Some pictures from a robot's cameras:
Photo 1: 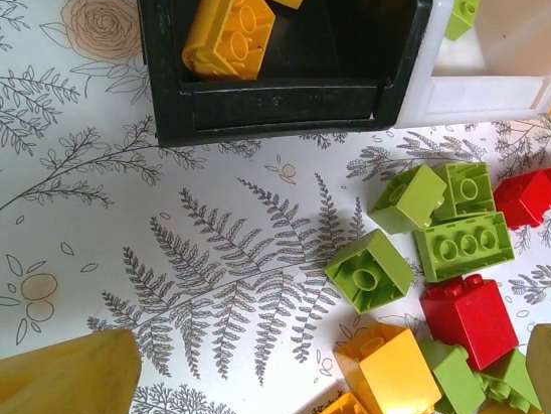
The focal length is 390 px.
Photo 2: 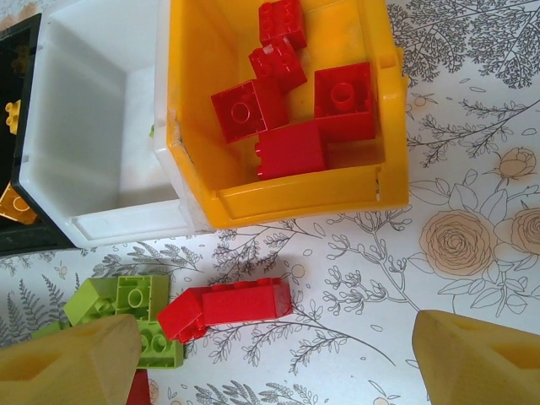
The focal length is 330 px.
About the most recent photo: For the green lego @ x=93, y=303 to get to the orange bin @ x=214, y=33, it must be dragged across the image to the right.
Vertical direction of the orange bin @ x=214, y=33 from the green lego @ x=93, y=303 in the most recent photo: up
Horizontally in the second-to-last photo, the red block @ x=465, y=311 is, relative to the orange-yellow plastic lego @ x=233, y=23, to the right.
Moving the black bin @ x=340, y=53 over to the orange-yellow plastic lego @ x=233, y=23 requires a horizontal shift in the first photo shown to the left.
